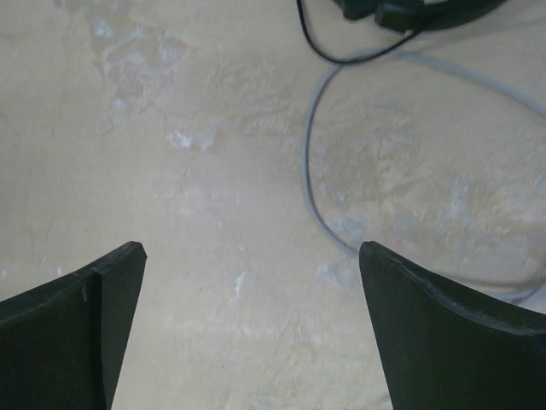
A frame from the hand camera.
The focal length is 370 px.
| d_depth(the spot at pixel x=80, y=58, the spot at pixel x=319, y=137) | 4.9 centimetres |
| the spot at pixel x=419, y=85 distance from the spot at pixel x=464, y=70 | 3.1 centimetres |
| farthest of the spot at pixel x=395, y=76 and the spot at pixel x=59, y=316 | The spot at pixel x=395, y=76 |
